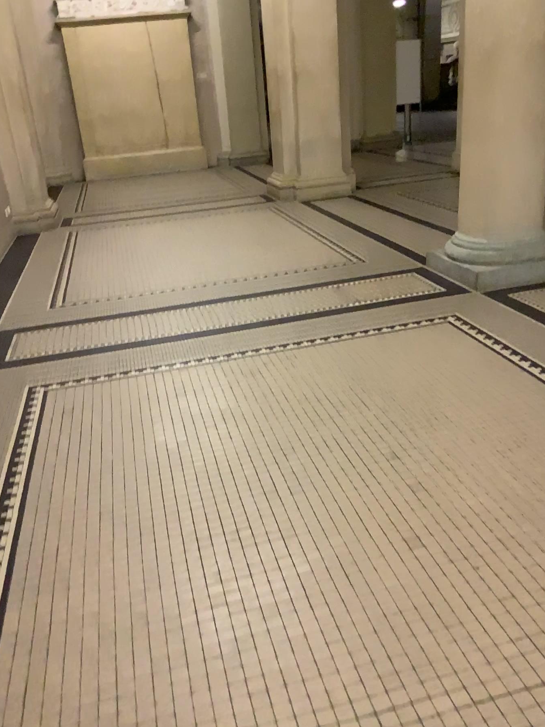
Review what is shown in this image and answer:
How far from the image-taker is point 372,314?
3.94 m

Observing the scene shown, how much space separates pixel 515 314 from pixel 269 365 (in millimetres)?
1478

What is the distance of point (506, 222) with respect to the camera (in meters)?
4.19

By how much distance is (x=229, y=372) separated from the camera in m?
3.37

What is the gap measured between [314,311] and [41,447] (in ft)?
6.40

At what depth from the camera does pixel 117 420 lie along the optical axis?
2.96 meters

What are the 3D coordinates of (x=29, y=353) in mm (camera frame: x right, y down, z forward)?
(-1442, -59, 3834)

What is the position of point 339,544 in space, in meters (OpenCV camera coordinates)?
(0.21, 0.56, 2.01)

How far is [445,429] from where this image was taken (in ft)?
8.60

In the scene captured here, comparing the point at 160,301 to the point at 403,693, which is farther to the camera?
the point at 160,301

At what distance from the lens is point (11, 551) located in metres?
2.14

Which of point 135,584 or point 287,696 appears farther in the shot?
point 135,584

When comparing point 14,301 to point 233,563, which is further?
point 14,301

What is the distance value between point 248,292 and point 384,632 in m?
3.08

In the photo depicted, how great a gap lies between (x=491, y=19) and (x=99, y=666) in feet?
12.8

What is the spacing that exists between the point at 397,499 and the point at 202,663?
88 cm

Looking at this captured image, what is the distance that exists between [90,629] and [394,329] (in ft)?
7.99

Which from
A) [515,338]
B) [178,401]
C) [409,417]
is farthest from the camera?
[515,338]

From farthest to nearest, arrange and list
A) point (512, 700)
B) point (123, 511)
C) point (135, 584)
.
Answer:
1. point (123, 511)
2. point (135, 584)
3. point (512, 700)

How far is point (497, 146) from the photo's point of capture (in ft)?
13.2

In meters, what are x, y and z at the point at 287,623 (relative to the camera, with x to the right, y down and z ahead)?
(0.04, 0.70, 1.74)

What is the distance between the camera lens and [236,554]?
201cm

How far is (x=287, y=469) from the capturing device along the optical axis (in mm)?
2452
